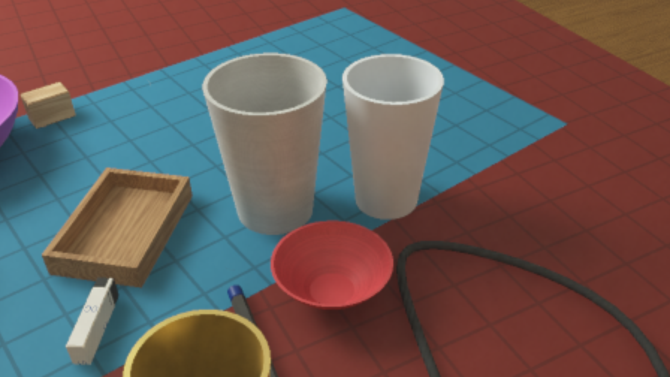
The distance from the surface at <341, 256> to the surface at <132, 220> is 16.7 centimetres.
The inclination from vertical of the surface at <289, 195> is 7°.
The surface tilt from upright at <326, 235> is 37°.
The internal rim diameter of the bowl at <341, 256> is 7.7 centimetres.
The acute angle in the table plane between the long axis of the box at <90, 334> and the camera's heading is 4°.
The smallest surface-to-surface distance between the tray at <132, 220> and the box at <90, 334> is 1.0 centimetres.
